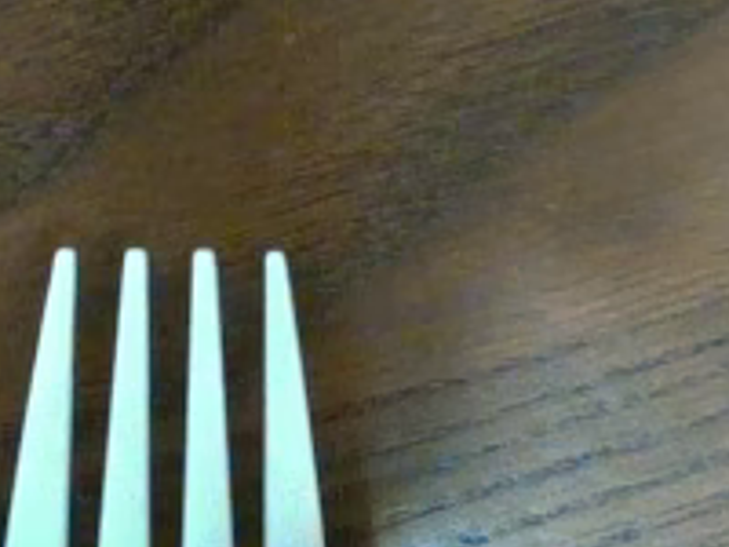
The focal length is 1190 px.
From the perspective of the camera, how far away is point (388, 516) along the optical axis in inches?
3.81

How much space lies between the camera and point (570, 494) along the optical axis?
0.323ft

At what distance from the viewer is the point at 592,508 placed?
0.099 meters

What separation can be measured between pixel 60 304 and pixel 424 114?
0.098 feet

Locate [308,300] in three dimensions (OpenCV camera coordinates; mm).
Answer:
(-5, 2, 90)

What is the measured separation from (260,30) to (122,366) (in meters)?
0.026

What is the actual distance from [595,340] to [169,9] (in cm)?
4.1

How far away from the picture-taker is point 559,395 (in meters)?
0.095

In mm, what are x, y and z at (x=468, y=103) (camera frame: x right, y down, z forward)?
(7, -12, 87)

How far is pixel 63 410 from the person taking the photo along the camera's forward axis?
0.284 ft

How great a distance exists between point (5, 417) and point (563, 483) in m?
0.044

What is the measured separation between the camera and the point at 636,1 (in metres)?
0.086

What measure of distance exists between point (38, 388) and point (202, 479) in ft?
0.046

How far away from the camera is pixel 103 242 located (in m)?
0.086

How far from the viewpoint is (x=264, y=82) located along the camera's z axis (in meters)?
0.084

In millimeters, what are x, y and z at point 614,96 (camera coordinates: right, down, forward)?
(17, -13, 88)

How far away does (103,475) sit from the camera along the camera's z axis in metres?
0.088

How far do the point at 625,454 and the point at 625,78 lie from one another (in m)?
0.030
